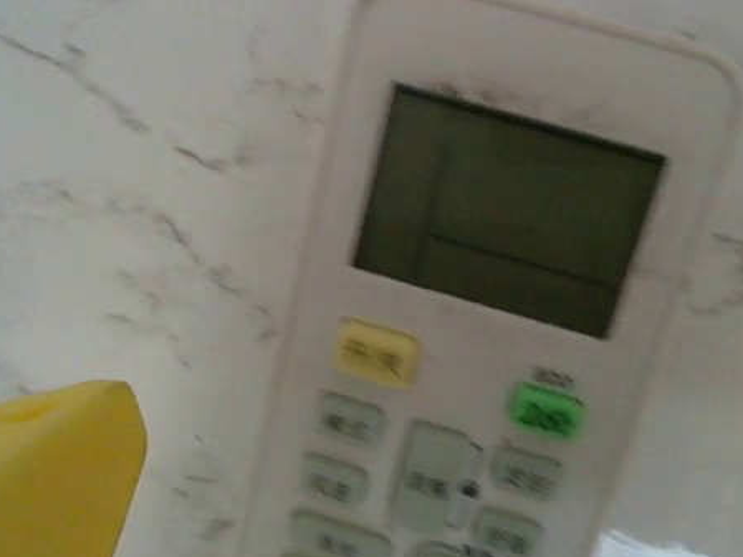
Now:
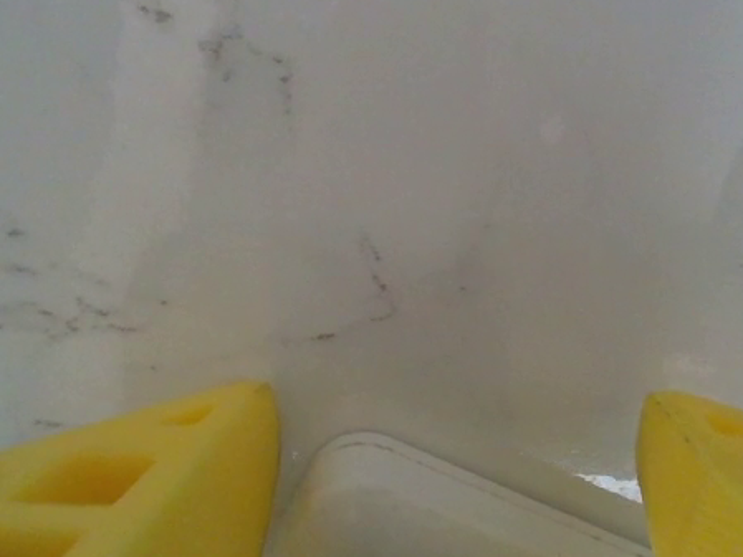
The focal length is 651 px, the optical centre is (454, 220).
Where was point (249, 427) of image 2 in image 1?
on the gripper
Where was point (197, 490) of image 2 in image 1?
on the gripper
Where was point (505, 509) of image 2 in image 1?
out of view
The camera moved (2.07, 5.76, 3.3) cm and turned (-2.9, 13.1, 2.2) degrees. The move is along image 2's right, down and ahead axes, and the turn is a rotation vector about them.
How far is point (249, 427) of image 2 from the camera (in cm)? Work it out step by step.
Same point in image 1: it moves with the camera, so can't triangulate
Estimated depth ≈ 8.3 cm
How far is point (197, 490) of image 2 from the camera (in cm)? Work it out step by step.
Same point in image 1: it moves with the camera, so can't triangulate
Estimated depth ≈ 6.9 cm
